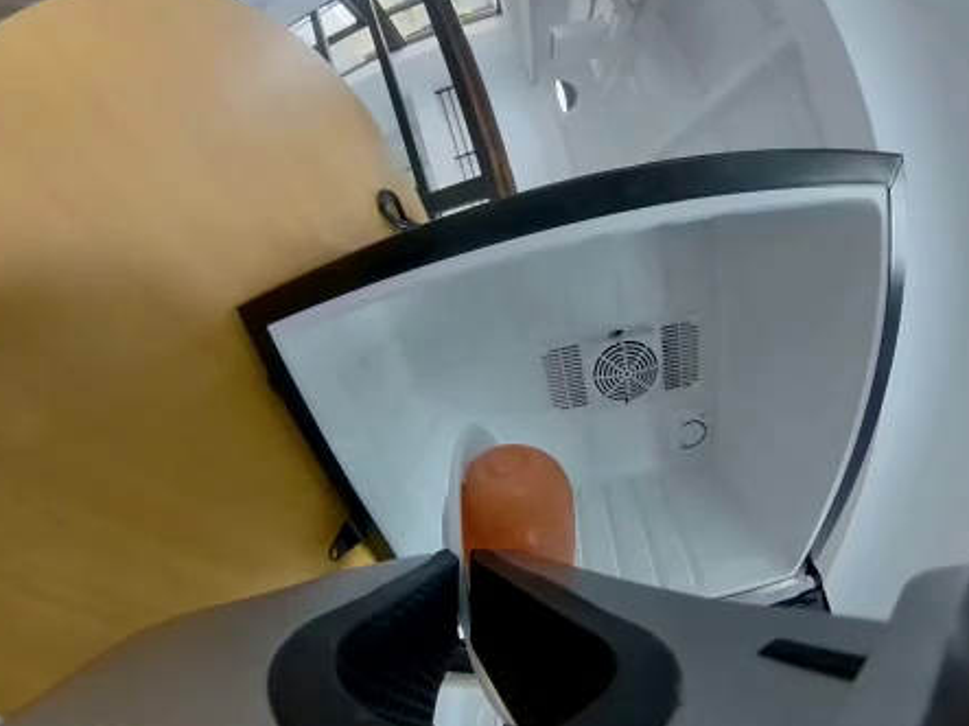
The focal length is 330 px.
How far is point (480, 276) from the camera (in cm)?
36.6
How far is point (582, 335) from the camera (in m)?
0.38
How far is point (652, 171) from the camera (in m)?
0.13
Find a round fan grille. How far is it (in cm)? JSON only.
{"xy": [620, 366], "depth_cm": 38.8}
